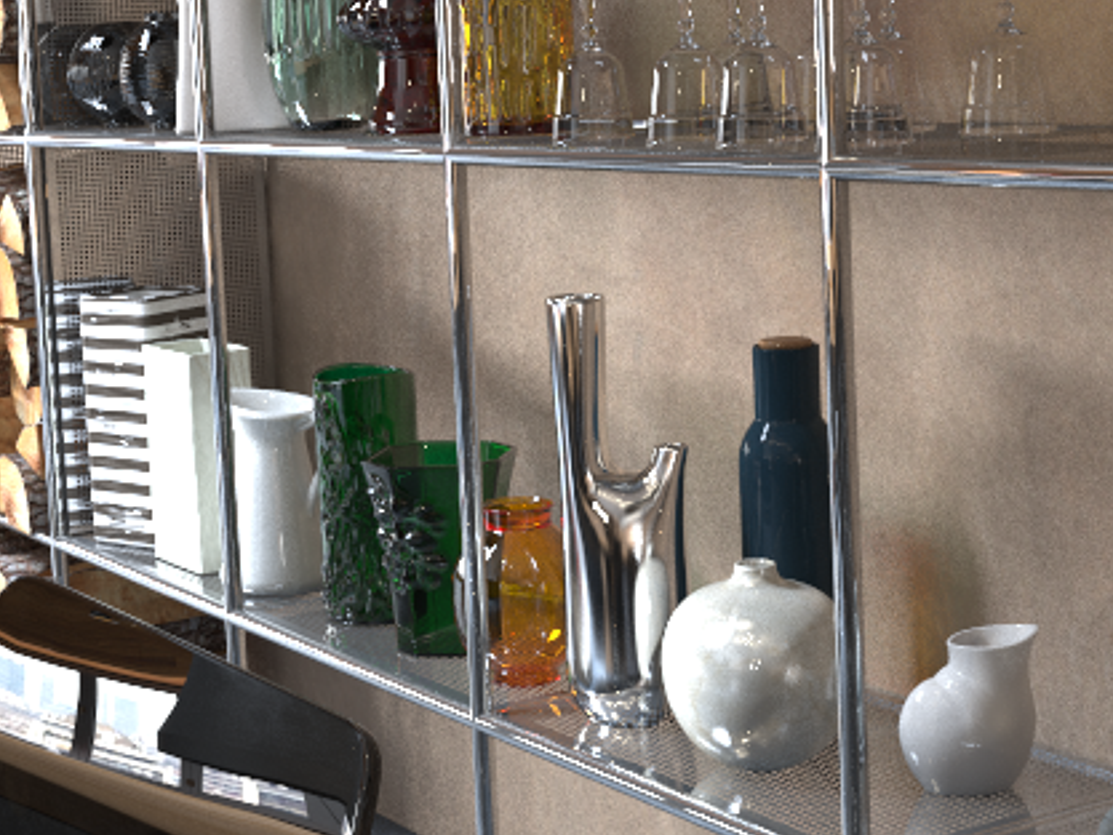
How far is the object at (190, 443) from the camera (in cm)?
314.0
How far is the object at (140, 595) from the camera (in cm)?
349.9
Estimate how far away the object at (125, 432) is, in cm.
331.1
